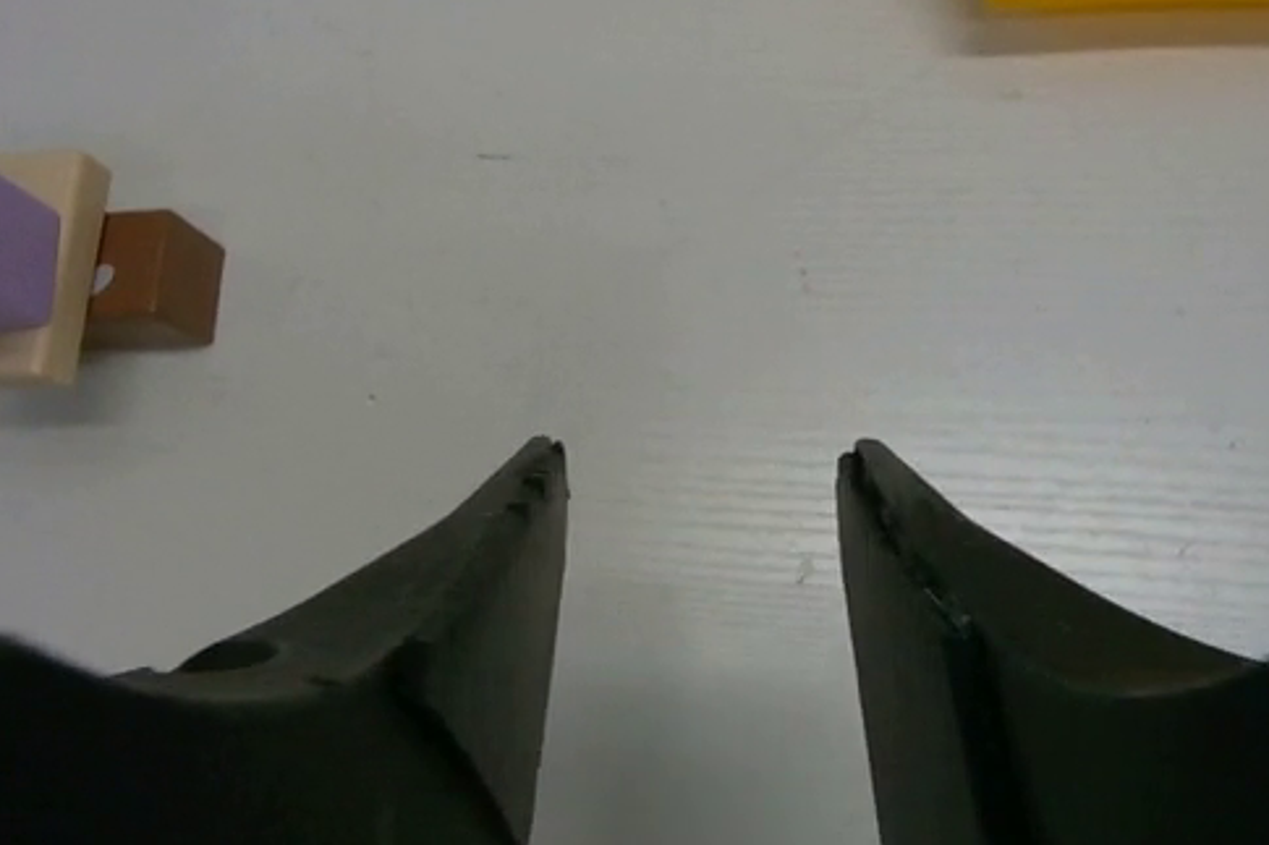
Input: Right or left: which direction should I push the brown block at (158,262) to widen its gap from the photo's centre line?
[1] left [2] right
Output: 1
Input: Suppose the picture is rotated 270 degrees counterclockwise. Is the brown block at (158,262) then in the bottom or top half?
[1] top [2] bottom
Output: 1
